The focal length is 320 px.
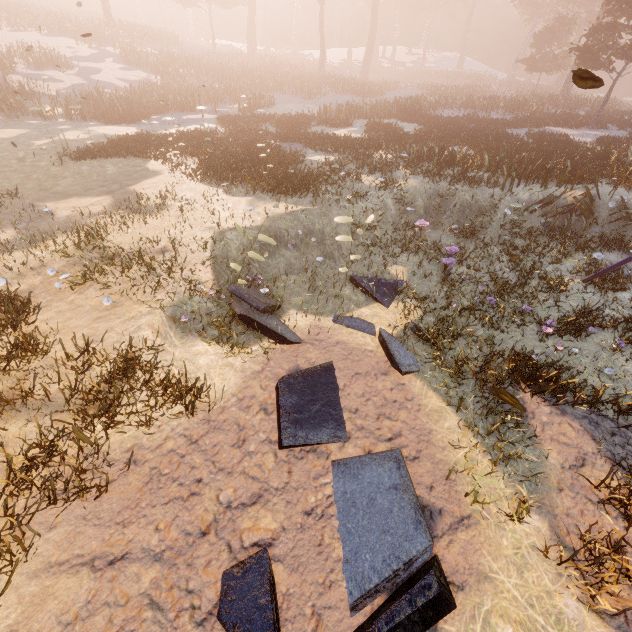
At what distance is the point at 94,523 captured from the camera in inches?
162

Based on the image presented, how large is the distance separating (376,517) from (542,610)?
6.49 ft

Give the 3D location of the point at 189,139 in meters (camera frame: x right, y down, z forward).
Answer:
(-6.31, -8.81, 15.93)

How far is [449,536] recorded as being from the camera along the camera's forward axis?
4.16 meters

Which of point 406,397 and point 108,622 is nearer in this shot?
point 108,622

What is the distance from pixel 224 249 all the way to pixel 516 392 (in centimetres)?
728

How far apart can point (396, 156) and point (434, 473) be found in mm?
14905

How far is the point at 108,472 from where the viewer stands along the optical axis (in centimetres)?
465

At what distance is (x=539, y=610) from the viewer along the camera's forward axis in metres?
3.63

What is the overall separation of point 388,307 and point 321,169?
282 inches

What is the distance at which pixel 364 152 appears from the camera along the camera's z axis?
15.8 metres

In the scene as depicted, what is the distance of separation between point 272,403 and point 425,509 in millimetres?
2829

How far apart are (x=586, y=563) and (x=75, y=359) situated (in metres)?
8.17

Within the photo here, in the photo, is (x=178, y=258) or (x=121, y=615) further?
(x=178, y=258)

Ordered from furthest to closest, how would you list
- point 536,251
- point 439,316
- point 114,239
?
point 536,251, point 114,239, point 439,316

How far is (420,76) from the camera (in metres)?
57.7

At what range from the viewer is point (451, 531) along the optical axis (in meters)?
4.21

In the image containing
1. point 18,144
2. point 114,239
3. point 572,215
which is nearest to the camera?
point 114,239

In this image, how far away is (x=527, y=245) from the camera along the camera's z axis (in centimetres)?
1036

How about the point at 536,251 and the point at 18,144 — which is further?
the point at 18,144

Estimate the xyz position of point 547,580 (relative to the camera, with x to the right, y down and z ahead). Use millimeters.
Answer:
(2768, 3160, 3838)

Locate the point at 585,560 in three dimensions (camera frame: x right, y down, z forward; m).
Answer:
(3.25, 2.94, 3.87)

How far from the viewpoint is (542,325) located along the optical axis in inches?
290
